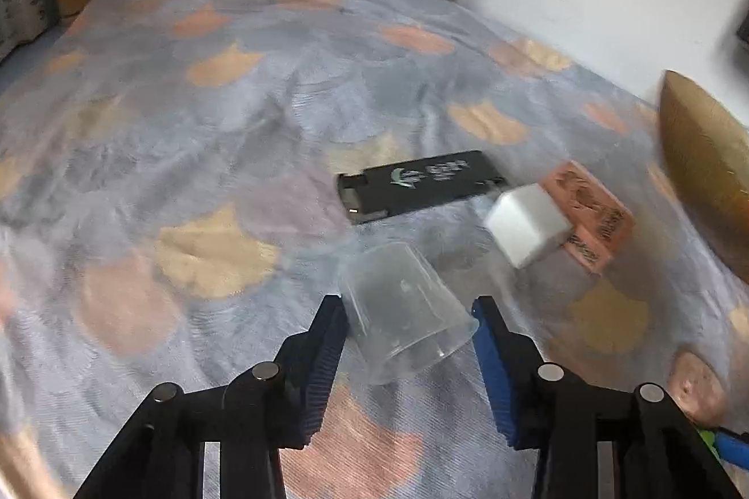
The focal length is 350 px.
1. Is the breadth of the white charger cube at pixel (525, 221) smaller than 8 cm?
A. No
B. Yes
B. Yes
